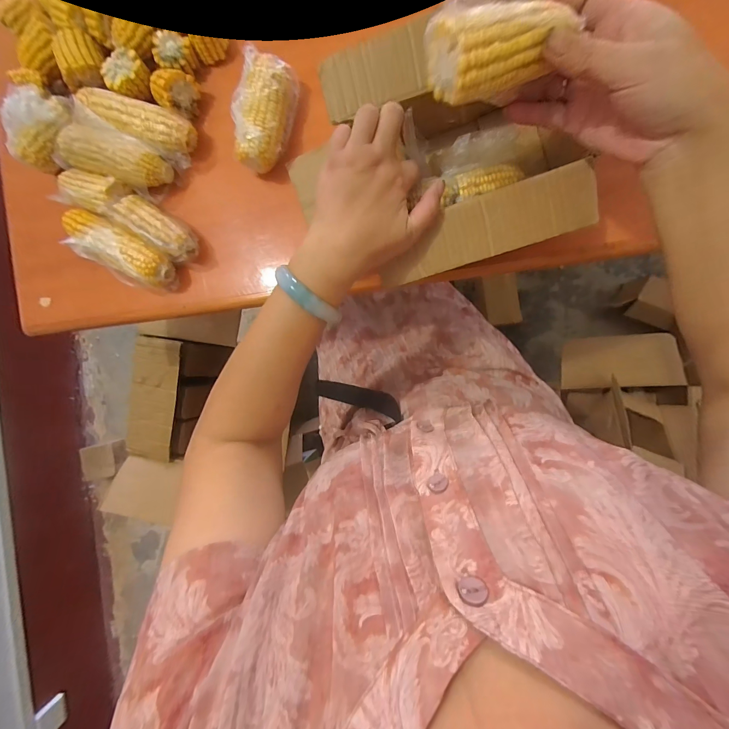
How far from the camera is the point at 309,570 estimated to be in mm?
189

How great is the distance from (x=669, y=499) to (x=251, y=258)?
17.85 inches

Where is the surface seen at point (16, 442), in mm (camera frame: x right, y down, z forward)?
(-1176, 265, 1119)

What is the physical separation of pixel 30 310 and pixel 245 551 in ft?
1.684

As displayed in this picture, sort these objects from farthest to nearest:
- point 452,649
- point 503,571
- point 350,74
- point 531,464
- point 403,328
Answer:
point 403,328 → point 350,74 → point 531,464 → point 503,571 → point 452,649

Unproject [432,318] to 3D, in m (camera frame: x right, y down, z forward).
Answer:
(0.112, -0.076, 0.545)

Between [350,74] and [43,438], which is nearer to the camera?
[350,74]

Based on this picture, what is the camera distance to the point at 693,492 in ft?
0.585

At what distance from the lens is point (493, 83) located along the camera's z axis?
0.752ft

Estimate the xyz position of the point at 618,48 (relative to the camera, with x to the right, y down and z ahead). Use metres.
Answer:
(0.157, -0.196, 0.205)

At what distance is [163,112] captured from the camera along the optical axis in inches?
15.37

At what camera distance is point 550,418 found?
0.844 feet

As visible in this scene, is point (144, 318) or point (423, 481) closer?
point (423, 481)

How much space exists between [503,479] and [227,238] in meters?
0.421

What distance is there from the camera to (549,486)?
196 millimetres

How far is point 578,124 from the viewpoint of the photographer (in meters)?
0.265

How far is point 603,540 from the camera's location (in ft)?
0.532

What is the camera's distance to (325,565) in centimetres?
19.2

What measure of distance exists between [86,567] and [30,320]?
1422 millimetres

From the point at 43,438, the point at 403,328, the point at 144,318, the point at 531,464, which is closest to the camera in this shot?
the point at 531,464

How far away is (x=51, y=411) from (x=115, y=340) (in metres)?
0.327

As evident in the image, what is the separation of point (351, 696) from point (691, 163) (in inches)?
14.52

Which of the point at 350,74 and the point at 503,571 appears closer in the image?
the point at 503,571
